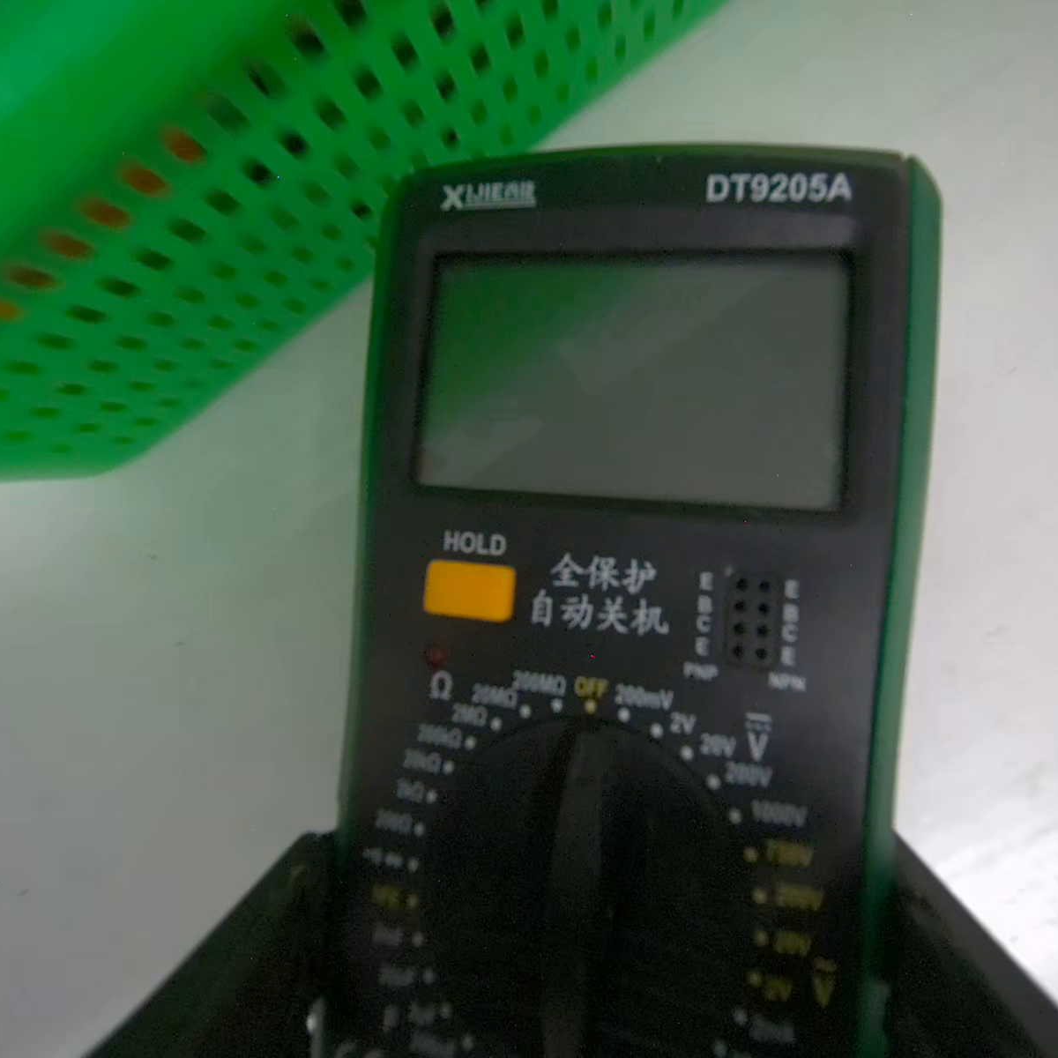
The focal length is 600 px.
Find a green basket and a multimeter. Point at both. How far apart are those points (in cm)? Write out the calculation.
Green basket: pixel (40, 310), depth: about 9.5 cm
Multimeter: pixel (658, 321), depth: about 8.8 cm
Gap in the image plane: about 9.8 cm
Depth gap = 9.5 - 8.8 = 0.7 cm
Straight-line distance = sqrt(gap in the image plane^2 + depth gap^2) = sqrt(9.8^2 + 0.7^2) = 9.8 cm
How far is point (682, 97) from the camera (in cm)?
14.3
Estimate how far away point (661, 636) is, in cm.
8.2
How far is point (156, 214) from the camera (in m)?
0.094
